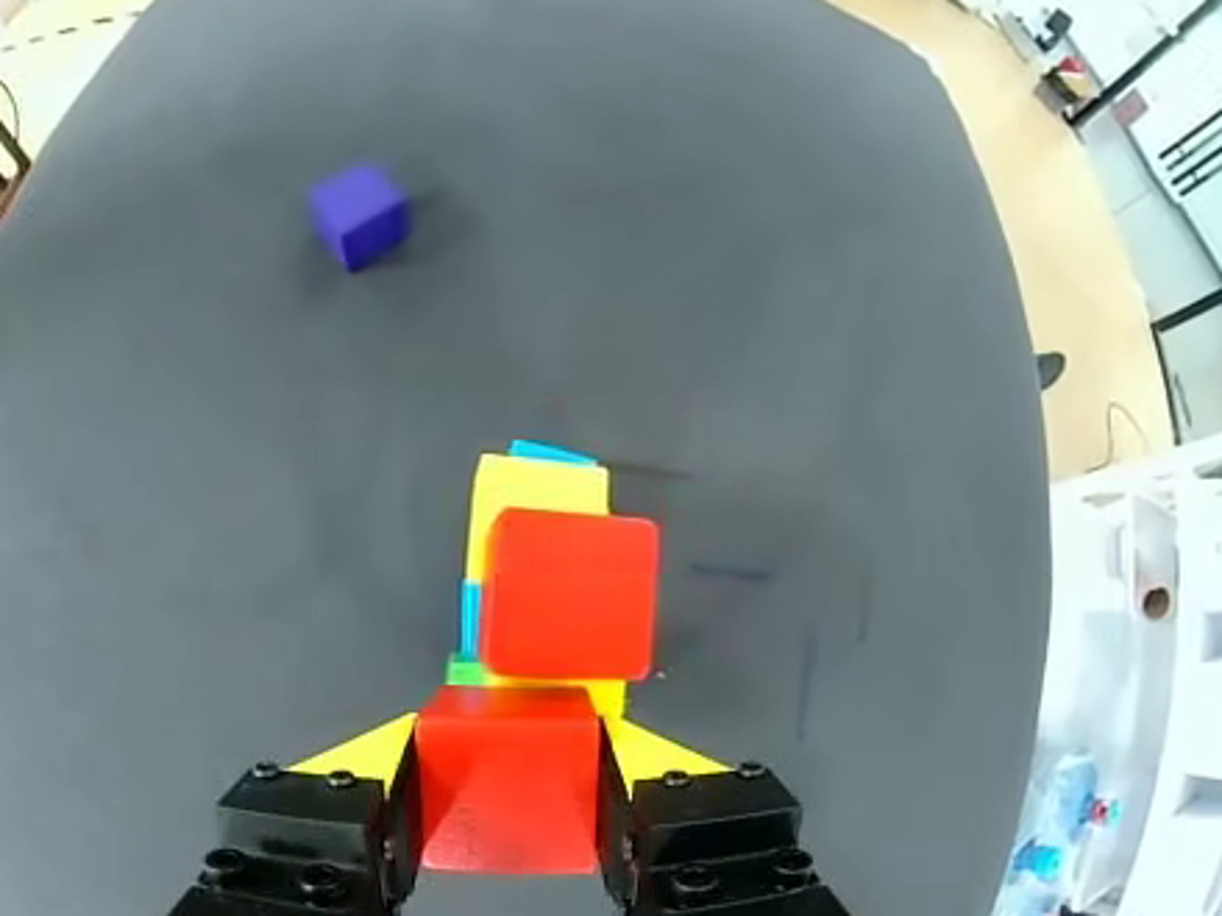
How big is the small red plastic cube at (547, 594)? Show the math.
Actual size ≈ 3.1 cm
Edge pixels: (482, 590), (654, 602)
Size in pixels = √((654 - 482)² + (602 - 590)²) = 172 px
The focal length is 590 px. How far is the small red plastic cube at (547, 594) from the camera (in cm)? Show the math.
Depth = focal length × actual size / size in pixels = 590 × 3.1 / 172 = 10.6 cm
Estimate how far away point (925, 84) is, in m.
0.339
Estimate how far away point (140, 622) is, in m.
0.194
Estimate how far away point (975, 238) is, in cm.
30.2
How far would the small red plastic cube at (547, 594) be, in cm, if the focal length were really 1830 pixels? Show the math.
Depth = focal length × actual size / size in pixels = 1830 × 3.1 / 172 = 33.0 cm
